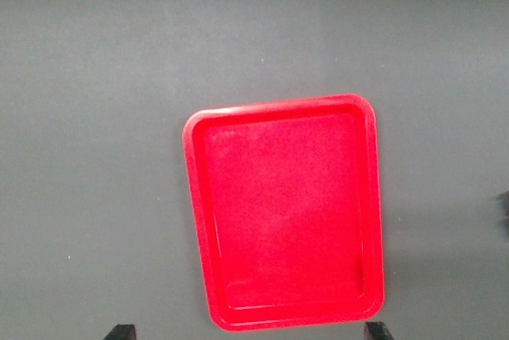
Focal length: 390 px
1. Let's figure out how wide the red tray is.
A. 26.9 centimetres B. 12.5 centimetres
A
